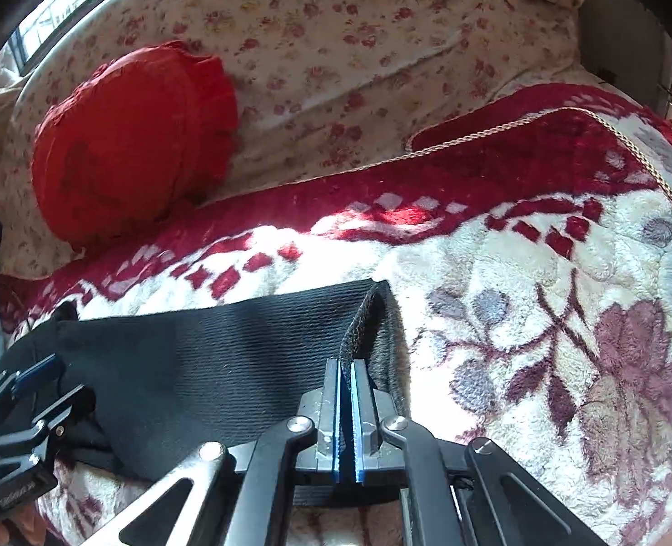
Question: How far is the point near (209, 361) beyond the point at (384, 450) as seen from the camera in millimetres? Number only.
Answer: 71

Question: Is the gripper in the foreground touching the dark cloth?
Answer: Yes, it is

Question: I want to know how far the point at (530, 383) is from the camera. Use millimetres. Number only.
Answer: 114

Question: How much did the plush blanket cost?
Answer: Can't tell from the photo

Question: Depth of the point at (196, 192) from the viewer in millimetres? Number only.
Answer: 367

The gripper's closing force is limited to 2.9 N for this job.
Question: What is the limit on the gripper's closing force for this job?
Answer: The closing force is limited to 2.9 N.

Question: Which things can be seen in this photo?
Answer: Red cushion, patterned blanket, dark fabric item, floral cover, grippers

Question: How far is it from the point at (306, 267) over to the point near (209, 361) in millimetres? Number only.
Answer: 92

